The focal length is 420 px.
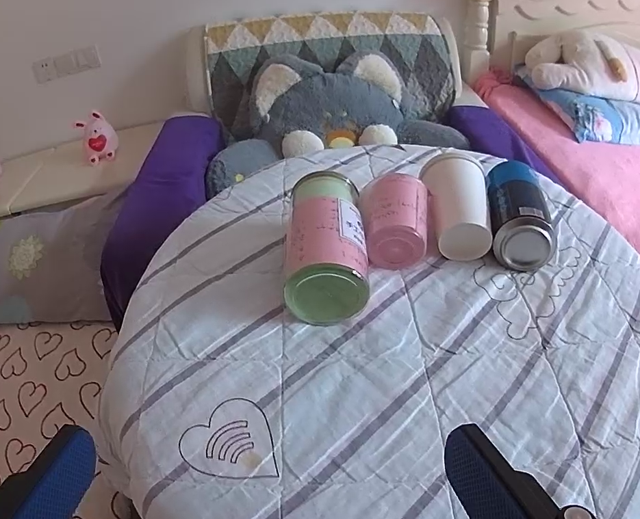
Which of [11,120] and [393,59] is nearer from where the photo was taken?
[393,59]

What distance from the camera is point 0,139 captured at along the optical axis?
1223 millimetres

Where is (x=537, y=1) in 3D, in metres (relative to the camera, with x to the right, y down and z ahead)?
(0.713, -0.832, 1.028)

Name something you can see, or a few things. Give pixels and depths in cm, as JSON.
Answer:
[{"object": "small pink can", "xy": [395, 218], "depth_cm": 35.5}, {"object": "blue can", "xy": [519, 214], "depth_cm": 35.3}, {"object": "striped quilt", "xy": [385, 375], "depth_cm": 29.8}, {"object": "white nightstand", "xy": [37, 184], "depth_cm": 109.6}, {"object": "grey plush cat", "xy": [330, 106], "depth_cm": 95.4}, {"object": "white paper cup", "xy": [460, 206], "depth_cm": 36.9}]

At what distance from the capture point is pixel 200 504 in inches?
8.89

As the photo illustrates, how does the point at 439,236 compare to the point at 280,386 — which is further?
the point at 439,236

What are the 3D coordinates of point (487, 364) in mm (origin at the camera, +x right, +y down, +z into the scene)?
(131, 78, 303)

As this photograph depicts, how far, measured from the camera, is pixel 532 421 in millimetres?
262

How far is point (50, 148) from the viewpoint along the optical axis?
1288 mm

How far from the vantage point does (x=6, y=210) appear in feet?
3.343

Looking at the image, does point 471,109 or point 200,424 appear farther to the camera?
point 471,109

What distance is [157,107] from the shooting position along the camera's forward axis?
4.134 ft

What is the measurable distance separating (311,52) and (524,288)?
35.13 inches

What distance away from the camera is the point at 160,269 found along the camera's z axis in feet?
1.305

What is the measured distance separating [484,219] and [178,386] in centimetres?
29.5

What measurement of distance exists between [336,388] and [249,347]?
7.6cm

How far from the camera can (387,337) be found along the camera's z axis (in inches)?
12.76

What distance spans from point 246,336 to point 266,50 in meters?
0.925
